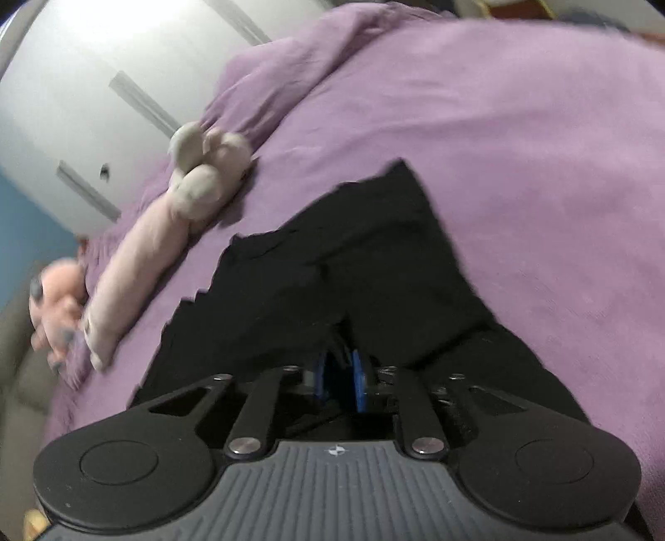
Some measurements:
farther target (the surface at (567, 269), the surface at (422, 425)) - The surface at (567, 269)
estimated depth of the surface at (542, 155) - 14.7 cm
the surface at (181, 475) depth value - 4.4 cm
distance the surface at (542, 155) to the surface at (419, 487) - 18.9 cm
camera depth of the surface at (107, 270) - 54.2 cm
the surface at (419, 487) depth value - 4.5 cm
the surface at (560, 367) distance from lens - 9.3 cm
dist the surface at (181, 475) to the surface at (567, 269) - 15.4 cm
